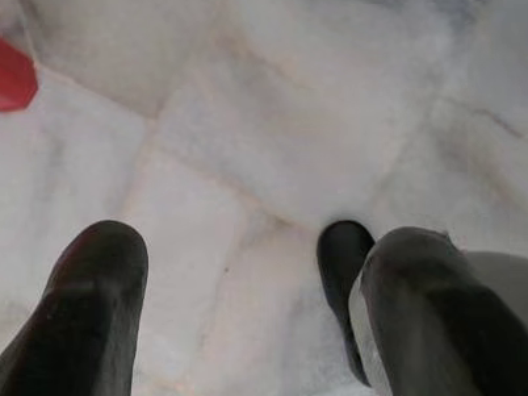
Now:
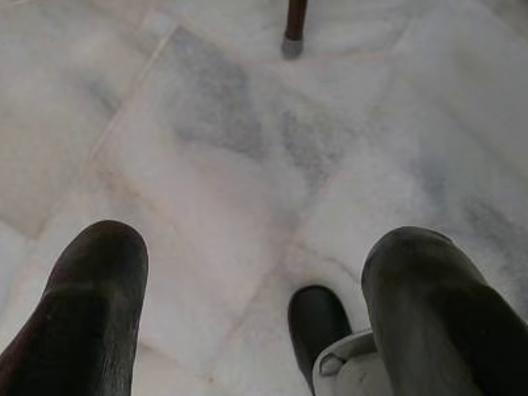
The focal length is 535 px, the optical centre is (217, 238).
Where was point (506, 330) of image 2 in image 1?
on the gripper
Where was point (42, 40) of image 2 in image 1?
out of view
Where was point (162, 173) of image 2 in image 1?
[289, 33]
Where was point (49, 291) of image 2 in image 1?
on the gripper
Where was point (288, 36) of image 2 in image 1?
out of view
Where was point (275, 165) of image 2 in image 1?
[415, 13]
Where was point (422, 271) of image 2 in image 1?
on the gripper
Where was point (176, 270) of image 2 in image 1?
[312, 138]
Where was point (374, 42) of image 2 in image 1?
out of view
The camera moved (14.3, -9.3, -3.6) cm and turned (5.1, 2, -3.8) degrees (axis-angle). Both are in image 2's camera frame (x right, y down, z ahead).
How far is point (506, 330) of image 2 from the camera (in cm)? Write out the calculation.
Same point in image 1: it moves with the camera, so can't triangulate
Depth ~ 6.8 cm
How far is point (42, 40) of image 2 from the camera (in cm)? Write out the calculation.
Same point in image 1: out of view, so can't triangulate
Depth ~ 68.6 cm
